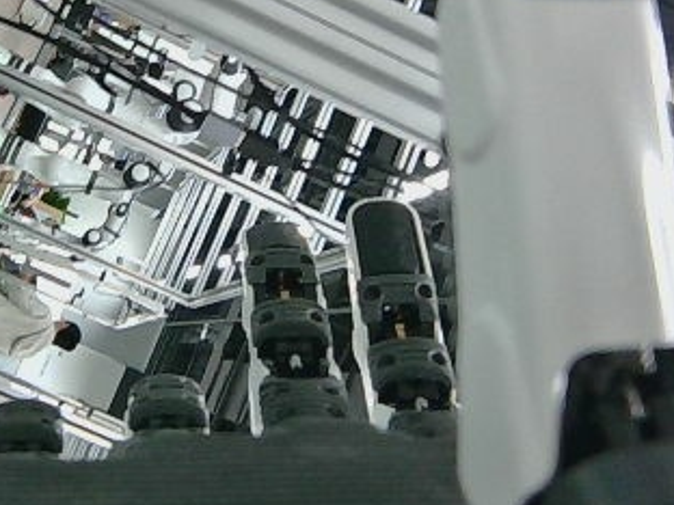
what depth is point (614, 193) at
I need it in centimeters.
9.7
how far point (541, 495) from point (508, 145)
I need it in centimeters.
3.2
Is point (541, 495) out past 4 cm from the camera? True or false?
True.
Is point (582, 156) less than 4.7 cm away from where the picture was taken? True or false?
False.
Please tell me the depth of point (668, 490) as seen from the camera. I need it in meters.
0.088
